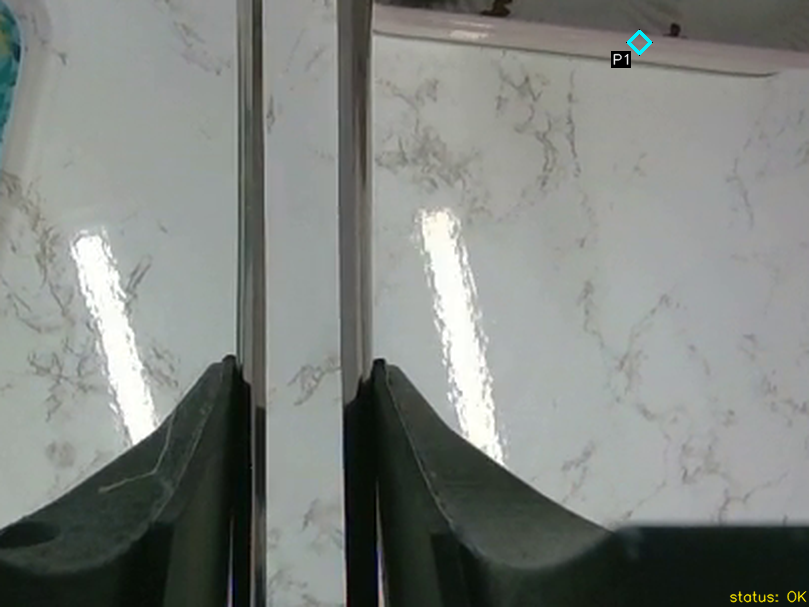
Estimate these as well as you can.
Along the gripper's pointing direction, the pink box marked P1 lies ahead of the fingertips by 0.13 metres.
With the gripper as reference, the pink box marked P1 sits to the right.
